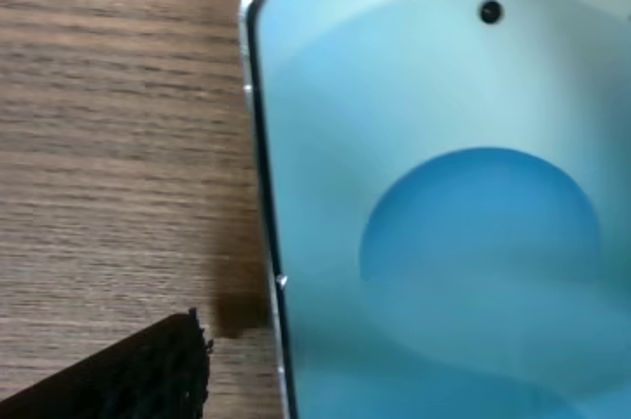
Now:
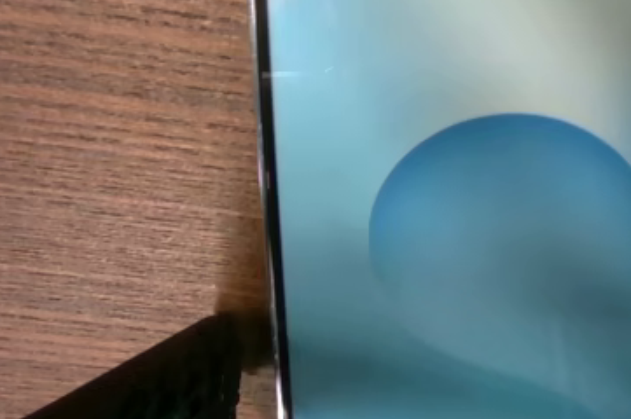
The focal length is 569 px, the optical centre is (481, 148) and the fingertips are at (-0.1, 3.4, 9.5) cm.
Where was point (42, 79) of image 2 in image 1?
[49, 147]
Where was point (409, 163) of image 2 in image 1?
[391, 195]
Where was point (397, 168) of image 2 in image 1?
[381, 201]
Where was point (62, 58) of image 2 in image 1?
[68, 128]
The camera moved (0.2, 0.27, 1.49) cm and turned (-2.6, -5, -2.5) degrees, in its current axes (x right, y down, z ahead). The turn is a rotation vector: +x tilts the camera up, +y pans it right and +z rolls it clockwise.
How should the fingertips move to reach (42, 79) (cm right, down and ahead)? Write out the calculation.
Match in image 1: (49, 147)
Lens distortion: small
Corrected for the turn = (49, 147) rotated by (2.6, 5, 2.5) degrees = (123, 105)
Parallax in x = 123 − 42 = 81 px
Pixels from centre = 123 − 481 = -358 px
Depth = (focal length × move right − pixels from centre × move ahead) ÷ parallax = (569 × 0.2 − (-358) × 1.49) ÷ 81 = (113.8 − (-533.42)) ÷ 81 = 647.22 ÷ 81 = 8.0 cm
Right of the camera = (x − centre x) × depth ÷ focal length = (42 − 481) × 8.0 ÷ 569 = -6.2 cm
Down from the camera = (y − centre y) × depth ÷ focal length = (79 − 148) × 8.0 ÷ 569 = -1.0 cm
From the fingertips = (right, down, depth) − fingertips = (-6.2, -1.0, 8.0) − (-0.1, 3.4, 9.5) = (-6.1, -4.4, -1.5) cm
Is that point where the fingertips would close? no
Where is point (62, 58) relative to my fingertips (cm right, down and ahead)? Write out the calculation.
Match in image 1: (68, 128)
Lens distortion: small
Corrected for the turn = (68, 128) rotated by (2.6, 5, 2.5) degrees = (140, 88)
Parallax in x = 140 − 62 = 78 px
Pixels from centre = 140 − 481 = -341 px
Depth = (focal length × move right − pixels from centre × move ahead) ÷ parallax = (569 × 0.2 − (-341) × 1.49) ÷ 78 = (113.8 − (-508.09)) ÷ 78 = 621.89 ÷ 78 = 8.0 cm
Right of the camera = (x − centre x) × depth ÷ focal length = (62 − 481) × 8.0 ÷ 569 = -5.9 cm
Down from the camera = (y − centre y) × depth ÷ focal length = (58 − 148) × 8.0 ÷ 569 = -1.3 cm
From the fingertips = (right, down, depth) − fingertips = (-5.9, -1.3, 8.0) − (-0.1, 3.4, 9.5) = (-5.8, -4.7, -1.5) cm
Is that point where the fingertips would close? no
